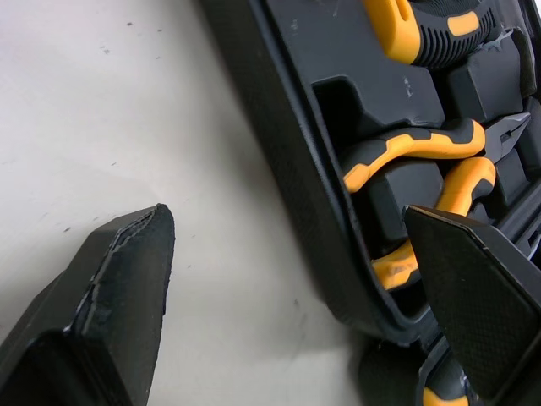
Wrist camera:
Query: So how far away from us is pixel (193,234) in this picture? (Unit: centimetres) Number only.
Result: 10.1
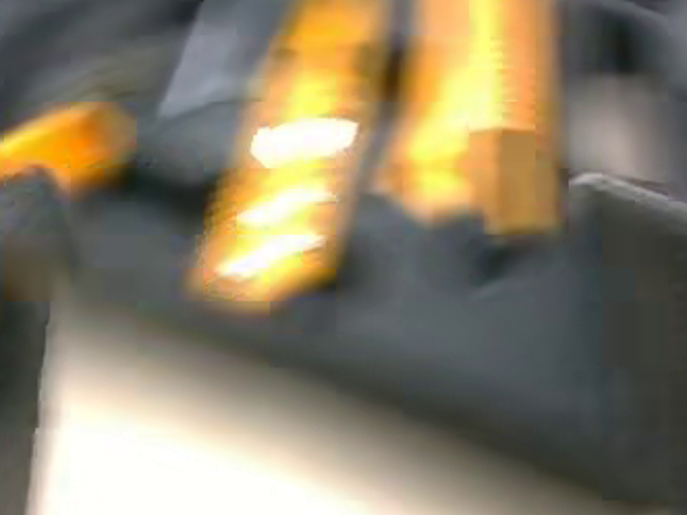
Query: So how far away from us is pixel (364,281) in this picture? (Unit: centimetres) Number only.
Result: 16.9
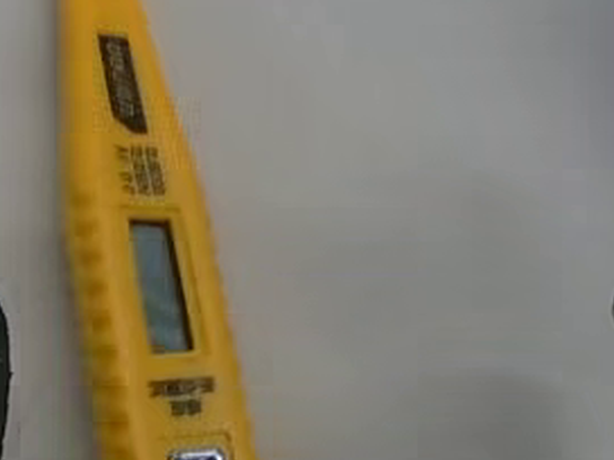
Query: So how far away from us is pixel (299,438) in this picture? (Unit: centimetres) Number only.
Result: 10.6
